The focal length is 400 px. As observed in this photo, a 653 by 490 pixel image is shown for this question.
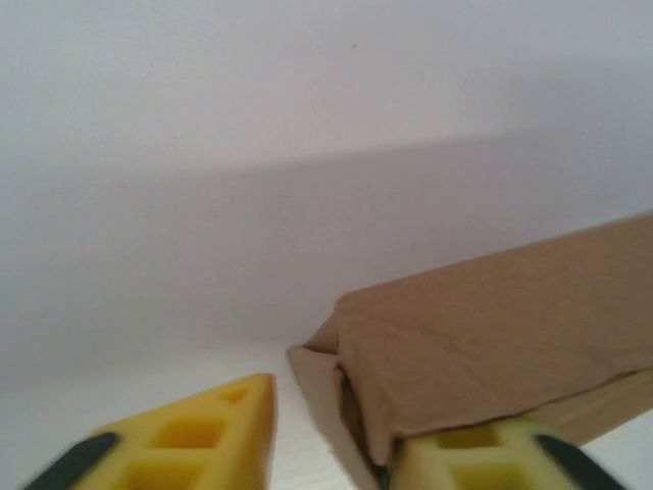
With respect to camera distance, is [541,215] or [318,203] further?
[541,215]

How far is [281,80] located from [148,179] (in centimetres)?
8.3

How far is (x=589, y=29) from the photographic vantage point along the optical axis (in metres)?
0.252

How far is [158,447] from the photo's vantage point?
63 mm

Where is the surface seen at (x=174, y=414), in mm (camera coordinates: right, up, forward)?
(-27, -31, 72)

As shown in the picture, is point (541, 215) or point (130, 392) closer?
point (130, 392)

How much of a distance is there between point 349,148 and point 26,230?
153mm

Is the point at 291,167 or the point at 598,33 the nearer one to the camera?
the point at 291,167

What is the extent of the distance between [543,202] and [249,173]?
6.37 inches

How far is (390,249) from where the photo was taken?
7.89 inches

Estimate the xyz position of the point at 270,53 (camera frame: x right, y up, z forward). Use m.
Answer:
(-0.027, 0.100, 0.208)

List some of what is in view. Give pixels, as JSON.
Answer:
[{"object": "paper box", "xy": [490, 337]}]

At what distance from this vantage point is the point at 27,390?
0.527ft

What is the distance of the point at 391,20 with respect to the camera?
0.225m

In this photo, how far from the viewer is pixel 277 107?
0.666 ft

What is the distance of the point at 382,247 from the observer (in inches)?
7.86

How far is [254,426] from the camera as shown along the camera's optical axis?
7.1 cm

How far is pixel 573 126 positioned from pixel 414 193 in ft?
0.374
